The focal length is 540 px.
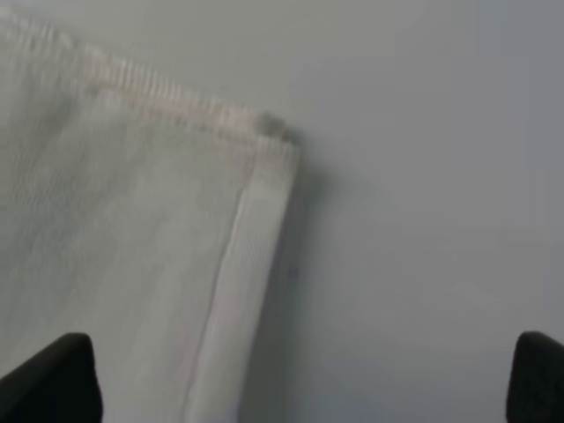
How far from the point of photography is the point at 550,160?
0.267 m

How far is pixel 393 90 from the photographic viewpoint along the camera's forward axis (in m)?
0.248

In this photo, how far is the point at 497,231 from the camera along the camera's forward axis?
0.252 metres

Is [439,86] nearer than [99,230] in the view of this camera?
No

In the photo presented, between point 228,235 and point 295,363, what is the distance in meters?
0.057

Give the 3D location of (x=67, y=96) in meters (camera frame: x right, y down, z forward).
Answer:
(-0.082, -0.044, 0.204)

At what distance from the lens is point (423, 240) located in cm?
23.9

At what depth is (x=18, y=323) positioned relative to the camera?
18.7 cm

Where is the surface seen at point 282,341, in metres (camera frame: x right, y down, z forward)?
(-0.001, 0.051, 0.214)

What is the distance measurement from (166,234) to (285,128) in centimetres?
6.7

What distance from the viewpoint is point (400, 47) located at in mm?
253

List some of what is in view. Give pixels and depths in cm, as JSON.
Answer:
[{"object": "towel", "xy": [133, 248], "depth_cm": 20.2}]

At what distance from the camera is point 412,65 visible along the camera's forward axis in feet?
0.830

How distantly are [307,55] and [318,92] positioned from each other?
0.055 ft

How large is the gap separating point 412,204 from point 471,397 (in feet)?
0.286

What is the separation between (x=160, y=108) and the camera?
0.703 feet
